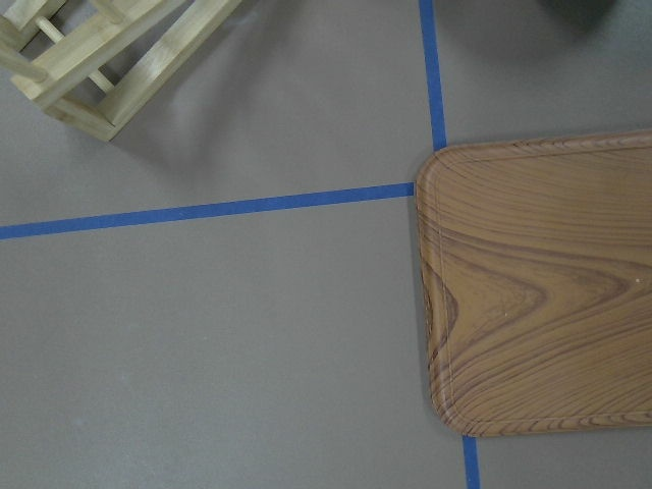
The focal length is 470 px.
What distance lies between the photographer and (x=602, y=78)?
350 mm

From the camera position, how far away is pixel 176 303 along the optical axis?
0.368 meters

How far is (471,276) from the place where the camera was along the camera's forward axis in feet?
1.131

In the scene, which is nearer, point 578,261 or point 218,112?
point 578,261

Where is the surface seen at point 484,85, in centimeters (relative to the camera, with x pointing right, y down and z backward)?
(11.8, -12.2, -35.5)

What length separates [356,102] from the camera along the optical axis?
360 millimetres

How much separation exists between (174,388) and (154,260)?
0.101 meters

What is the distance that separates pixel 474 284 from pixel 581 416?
12.3cm

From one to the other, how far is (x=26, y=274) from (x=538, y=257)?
15.41 inches

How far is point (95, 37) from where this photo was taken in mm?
281

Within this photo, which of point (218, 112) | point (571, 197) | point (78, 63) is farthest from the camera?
point (218, 112)

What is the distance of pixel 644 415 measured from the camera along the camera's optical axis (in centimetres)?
34.0

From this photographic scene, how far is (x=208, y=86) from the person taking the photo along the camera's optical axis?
0.365 m

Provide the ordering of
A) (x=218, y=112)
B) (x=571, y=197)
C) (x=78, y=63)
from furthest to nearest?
1. (x=218, y=112)
2. (x=571, y=197)
3. (x=78, y=63)

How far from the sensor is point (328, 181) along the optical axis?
0.362m

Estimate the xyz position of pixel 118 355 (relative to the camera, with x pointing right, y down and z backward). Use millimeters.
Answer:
(-163, 84, -371)

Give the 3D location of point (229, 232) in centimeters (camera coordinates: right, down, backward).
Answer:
(-7.5, -1.1, -36.6)

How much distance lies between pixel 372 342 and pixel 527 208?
15.0 centimetres

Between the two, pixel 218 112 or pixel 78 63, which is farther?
pixel 218 112

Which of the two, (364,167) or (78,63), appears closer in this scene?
(78,63)

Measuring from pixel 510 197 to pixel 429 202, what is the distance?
5.8 centimetres

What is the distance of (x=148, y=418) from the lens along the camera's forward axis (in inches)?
14.56

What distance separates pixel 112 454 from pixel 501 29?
0.443 metres
